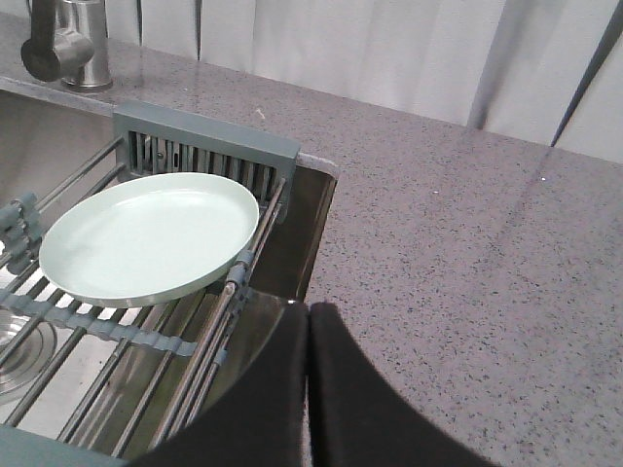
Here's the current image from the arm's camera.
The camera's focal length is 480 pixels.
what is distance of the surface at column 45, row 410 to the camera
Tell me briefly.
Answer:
About 0.423 m from the camera.
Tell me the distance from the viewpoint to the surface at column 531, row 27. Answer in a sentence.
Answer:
That's 0.563 m.
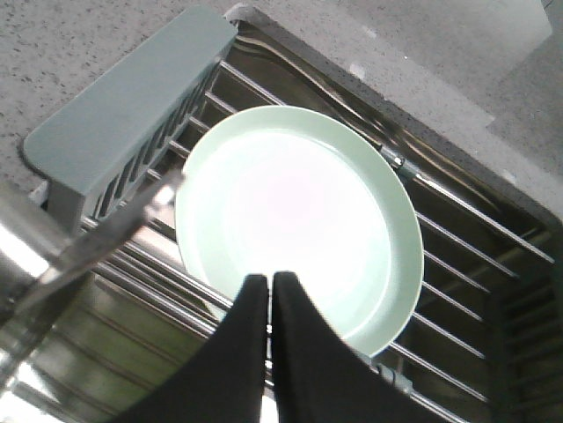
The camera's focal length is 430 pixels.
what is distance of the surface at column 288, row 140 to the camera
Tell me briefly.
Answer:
About 0.337 m from the camera.
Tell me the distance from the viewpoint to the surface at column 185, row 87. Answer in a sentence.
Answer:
That's 0.262 m.
